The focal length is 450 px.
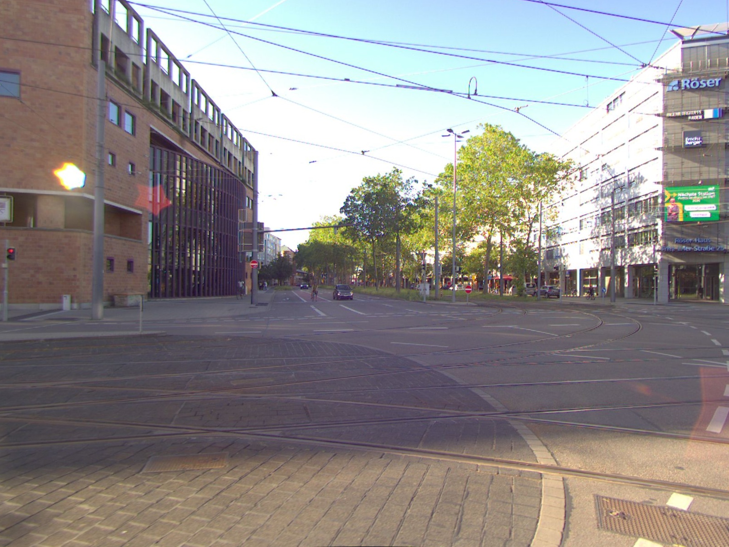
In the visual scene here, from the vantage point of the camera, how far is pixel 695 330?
47.5 ft

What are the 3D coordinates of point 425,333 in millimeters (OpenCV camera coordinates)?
(1758, 1654, 12925)

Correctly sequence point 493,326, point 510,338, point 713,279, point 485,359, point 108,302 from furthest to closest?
point 713,279
point 108,302
point 493,326
point 510,338
point 485,359

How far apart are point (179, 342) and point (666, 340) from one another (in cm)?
1265

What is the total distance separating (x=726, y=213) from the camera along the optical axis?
43069mm

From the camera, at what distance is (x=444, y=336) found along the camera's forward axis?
1231 centimetres

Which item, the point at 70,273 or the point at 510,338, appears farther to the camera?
the point at 70,273

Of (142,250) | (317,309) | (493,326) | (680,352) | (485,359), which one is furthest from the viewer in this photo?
(142,250)

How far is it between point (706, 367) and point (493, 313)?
13.3 metres

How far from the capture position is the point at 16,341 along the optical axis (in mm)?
10775

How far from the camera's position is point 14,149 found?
25.6 metres

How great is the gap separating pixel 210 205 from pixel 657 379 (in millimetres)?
39356

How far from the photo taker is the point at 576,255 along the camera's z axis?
63.0 meters

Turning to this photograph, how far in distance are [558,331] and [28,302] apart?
27.8 m

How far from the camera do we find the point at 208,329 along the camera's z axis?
45.7 feet

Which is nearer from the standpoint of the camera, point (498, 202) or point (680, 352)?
point (680, 352)

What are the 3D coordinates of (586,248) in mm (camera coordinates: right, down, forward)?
(29947, -3211, 60114)

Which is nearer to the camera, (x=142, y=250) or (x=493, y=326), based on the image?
(x=493, y=326)

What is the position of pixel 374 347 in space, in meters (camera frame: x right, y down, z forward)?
(0.25, 1.64, 10.33)

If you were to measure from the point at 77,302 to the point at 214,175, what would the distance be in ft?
60.4

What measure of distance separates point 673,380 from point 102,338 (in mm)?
12261

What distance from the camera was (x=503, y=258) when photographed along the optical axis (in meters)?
73.1

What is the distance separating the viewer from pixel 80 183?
26569mm
